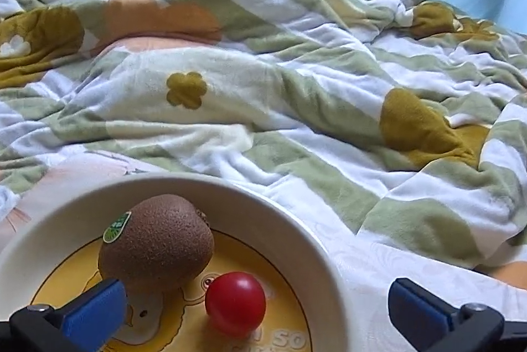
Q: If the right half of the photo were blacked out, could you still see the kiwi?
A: Yes
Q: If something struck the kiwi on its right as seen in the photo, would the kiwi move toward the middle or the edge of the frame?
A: The edge
